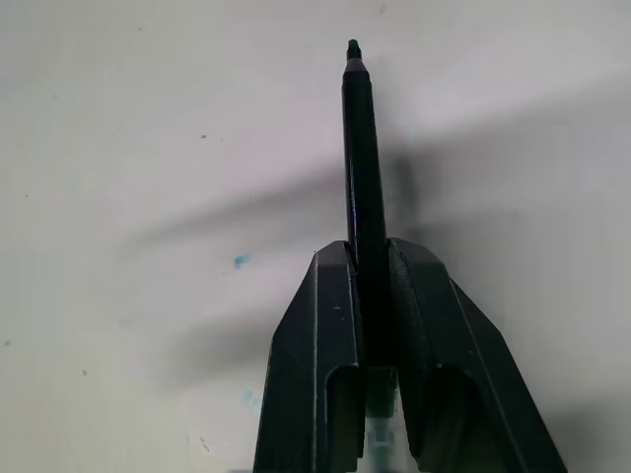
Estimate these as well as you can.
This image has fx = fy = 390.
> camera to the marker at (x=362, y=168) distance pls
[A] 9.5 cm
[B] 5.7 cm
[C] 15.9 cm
A
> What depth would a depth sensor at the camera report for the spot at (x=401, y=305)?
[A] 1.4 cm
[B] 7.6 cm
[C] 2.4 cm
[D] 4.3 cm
B
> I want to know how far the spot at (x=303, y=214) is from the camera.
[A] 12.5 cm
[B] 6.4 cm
A
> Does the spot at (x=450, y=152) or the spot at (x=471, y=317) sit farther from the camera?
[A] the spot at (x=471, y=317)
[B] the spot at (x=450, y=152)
B
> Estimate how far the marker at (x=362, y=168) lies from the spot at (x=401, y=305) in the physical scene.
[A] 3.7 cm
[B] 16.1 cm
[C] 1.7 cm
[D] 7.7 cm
A
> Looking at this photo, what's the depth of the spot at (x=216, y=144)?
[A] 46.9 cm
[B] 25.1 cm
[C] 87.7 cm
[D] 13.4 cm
D
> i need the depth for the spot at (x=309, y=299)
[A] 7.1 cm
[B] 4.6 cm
A
